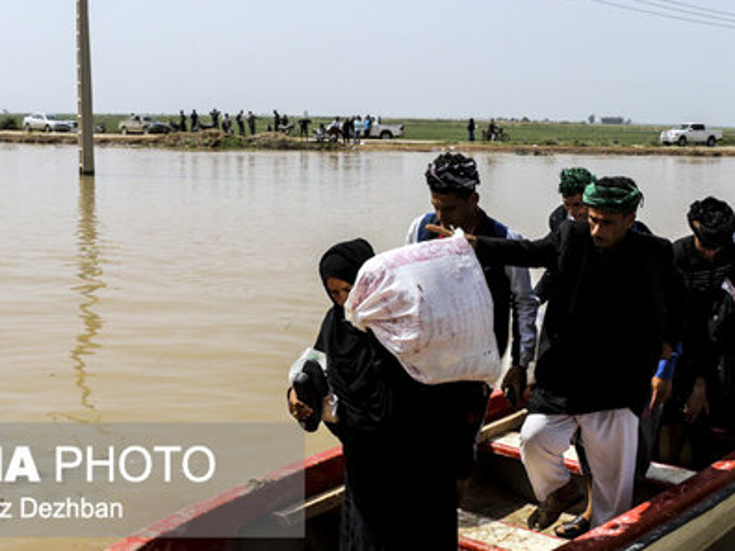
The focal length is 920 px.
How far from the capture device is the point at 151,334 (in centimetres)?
895

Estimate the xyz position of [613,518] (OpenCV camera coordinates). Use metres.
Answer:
(1.04, 1.03, 3.87)

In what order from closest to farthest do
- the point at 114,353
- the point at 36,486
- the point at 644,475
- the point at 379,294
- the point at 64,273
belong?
1. the point at 379,294
2. the point at 644,475
3. the point at 36,486
4. the point at 114,353
5. the point at 64,273

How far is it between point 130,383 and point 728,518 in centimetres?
472

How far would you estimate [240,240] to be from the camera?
49.2 ft

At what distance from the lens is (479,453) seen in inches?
197

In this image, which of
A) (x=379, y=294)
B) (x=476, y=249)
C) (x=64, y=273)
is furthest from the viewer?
(x=64, y=273)

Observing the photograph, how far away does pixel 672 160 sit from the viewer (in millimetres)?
41659

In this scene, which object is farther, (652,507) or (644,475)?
(644,475)

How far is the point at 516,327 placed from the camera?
3.93 m

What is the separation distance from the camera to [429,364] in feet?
8.71

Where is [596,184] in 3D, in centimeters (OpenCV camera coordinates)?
(85, -34, 338)

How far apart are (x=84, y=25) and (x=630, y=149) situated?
31971 mm

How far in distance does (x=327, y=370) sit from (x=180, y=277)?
9.04 metres

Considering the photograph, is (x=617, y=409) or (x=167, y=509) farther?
(x=167, y=509)

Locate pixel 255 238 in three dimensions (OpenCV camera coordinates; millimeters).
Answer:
(-1814, -607, 15209)

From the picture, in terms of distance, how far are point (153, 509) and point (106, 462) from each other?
2.53ft

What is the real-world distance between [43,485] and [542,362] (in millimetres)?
3312

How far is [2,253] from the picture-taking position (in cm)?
1322

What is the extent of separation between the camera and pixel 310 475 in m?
4.19

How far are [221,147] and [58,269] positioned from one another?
96.6 ft

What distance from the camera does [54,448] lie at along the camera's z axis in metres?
6.13

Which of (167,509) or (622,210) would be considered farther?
(167,509)
